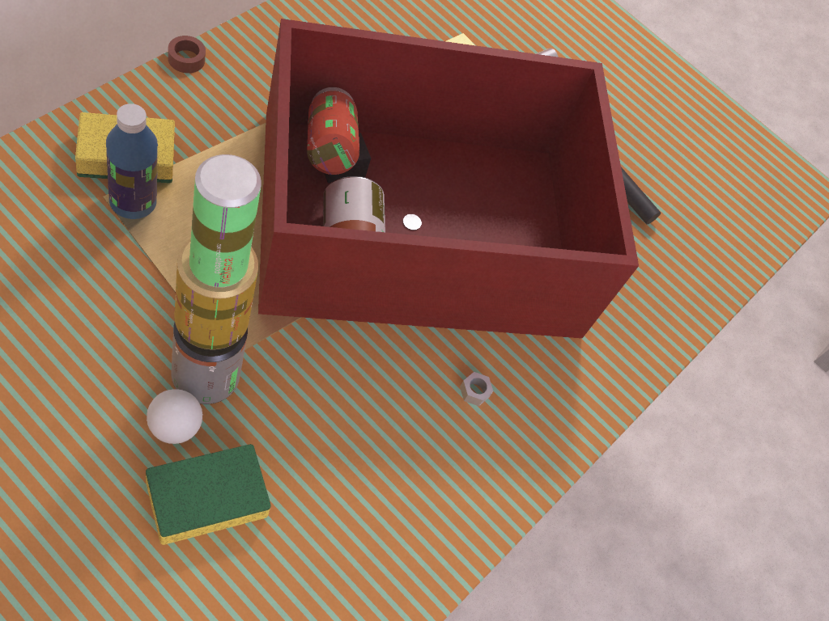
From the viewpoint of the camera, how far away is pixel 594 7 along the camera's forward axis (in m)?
1.567

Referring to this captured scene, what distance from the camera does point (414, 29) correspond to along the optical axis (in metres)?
1.453

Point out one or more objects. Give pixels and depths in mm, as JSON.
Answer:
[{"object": "can", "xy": [212, 306], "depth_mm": 924}, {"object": "jar", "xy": [333, 132], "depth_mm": 1140}]

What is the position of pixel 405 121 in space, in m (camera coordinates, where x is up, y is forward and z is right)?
(0.247, 1.314, -0.012)

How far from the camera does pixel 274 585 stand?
1.013m

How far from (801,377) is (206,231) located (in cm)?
170.2

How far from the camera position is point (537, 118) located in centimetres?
132.0

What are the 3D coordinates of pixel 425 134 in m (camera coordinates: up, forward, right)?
(0.235, 1.338, 0.015)

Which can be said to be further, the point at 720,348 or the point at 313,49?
the point at 720,348

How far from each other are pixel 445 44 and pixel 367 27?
0.862ft

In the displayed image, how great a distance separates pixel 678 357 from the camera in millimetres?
1268

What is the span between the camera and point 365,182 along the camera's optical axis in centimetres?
119.4

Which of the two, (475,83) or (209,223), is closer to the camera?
(209,223)

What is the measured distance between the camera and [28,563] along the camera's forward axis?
97.0 cm

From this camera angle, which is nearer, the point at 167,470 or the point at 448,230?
the point at 167,470

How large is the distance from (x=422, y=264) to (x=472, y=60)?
0.297 m

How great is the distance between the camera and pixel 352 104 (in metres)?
1.226

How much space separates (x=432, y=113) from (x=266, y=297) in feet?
1.157
